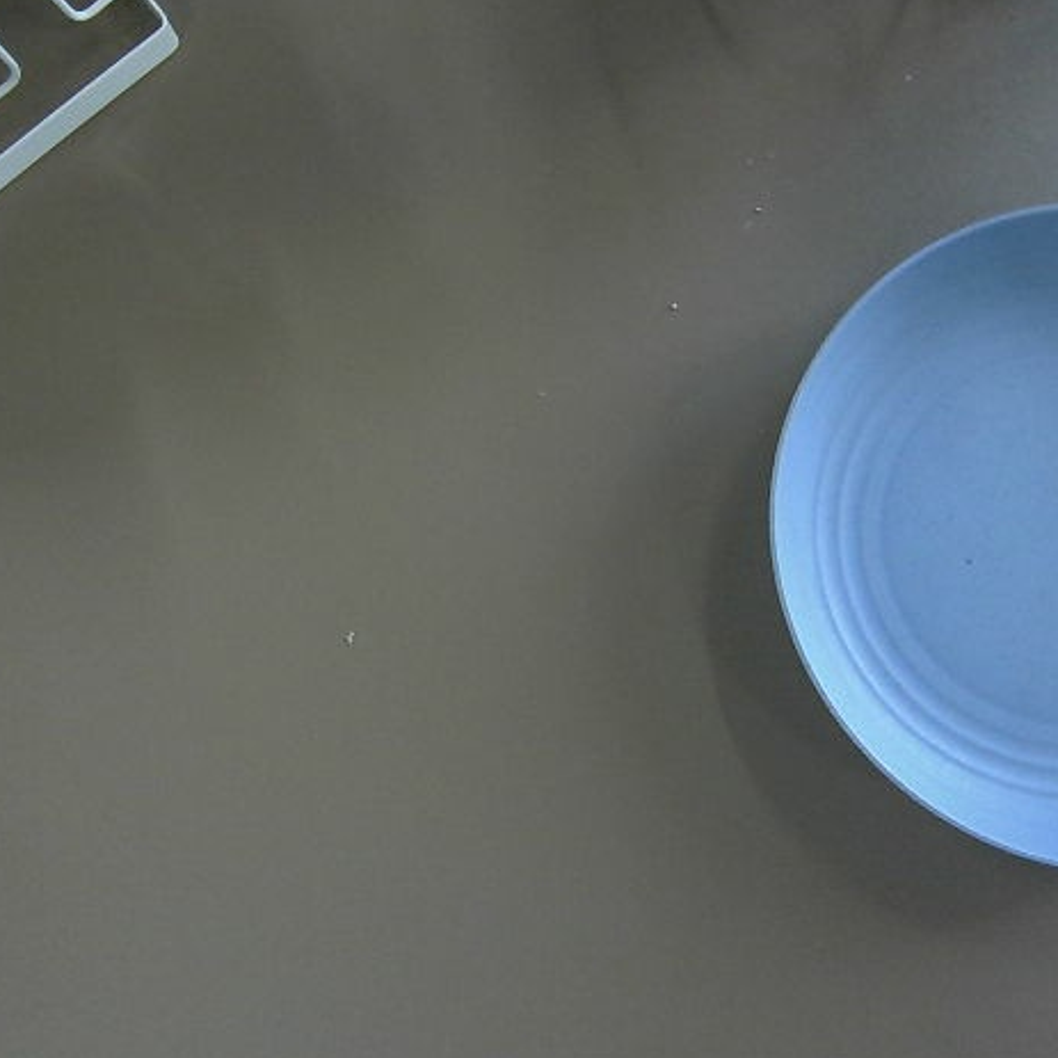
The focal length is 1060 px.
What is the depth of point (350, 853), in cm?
37.7
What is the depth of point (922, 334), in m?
0.381
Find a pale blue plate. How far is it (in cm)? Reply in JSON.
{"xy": [1031, 544], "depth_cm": 37.8}
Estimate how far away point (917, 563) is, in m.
0.378
